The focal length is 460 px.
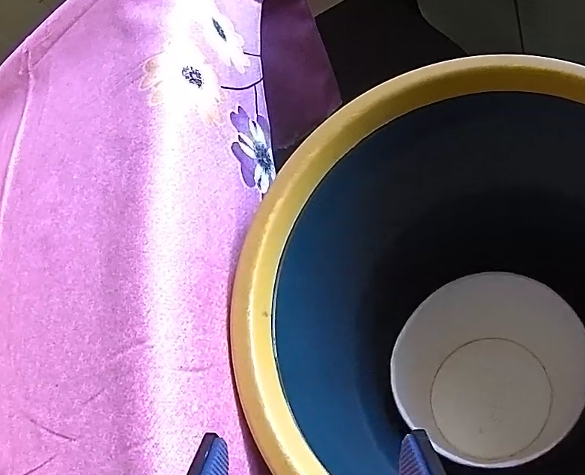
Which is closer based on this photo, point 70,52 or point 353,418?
point 353,418

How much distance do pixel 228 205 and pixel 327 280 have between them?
0.057 m

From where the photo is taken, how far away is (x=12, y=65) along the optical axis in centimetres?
37.9

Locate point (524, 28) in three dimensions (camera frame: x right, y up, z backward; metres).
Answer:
(0.362, 0.359, -0.632)

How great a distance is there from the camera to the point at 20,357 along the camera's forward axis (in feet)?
0.701

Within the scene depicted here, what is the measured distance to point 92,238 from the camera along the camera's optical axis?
0.217m

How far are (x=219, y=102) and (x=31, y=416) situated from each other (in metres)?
0.183

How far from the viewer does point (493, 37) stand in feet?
2.508

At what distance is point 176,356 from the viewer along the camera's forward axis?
6.35 inches

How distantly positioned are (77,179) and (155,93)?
0.066 metres

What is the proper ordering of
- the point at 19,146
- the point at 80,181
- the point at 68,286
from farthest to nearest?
the point at 19,146, the point at 80,181, the point at 68,286

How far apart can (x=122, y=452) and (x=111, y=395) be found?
24 millimetres

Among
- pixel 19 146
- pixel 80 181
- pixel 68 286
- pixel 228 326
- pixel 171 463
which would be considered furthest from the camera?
pixel 19 146

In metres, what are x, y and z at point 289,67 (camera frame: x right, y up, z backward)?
(-0.004, 0.190, -0.492)

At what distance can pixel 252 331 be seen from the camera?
16.9cm

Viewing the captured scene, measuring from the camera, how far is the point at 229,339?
0.173m

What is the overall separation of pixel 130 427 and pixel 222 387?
41mm

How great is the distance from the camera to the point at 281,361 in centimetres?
17.4

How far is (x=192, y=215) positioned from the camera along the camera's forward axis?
0.627 feet

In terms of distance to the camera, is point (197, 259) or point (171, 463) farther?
point (197, 259)

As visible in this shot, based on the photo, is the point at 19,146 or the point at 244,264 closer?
the point at 244,264

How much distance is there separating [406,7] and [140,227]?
3.830ft

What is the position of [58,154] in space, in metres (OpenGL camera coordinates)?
(-0.152, 0.061, -0.275)
